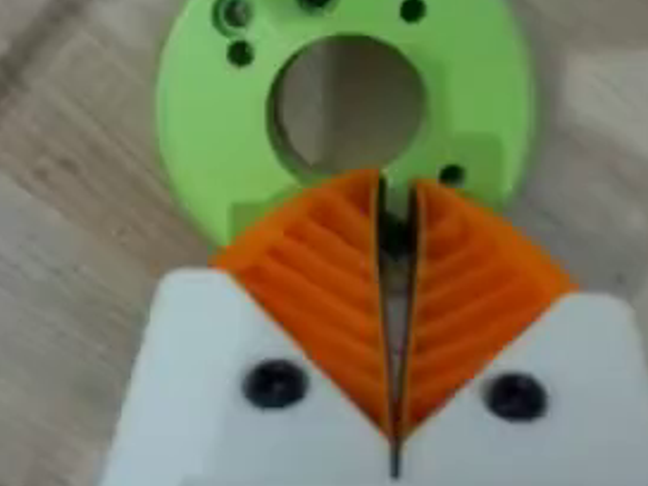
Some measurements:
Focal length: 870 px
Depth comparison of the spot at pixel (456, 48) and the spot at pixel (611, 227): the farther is the spot at pixel (611, 227).
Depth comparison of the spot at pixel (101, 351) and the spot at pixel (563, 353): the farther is the spot at pixel (101, 351).
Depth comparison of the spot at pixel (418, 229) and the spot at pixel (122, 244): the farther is the spot at pixel (122, 244).
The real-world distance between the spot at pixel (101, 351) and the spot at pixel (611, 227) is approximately 13.7cm.
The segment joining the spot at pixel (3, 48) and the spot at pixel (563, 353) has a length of 14.9cm.
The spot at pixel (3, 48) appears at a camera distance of 21.1cm.
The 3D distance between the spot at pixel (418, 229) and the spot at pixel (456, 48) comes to 4.5cm.
